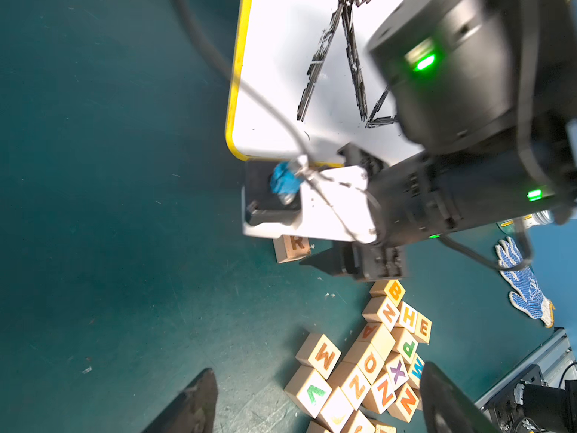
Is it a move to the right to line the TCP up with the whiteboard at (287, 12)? No.
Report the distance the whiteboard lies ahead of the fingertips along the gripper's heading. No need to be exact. About 0.15 m.
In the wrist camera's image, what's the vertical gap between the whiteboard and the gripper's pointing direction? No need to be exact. 0.13 m up.
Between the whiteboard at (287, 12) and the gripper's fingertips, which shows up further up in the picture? The whiteboard at (287, 12).
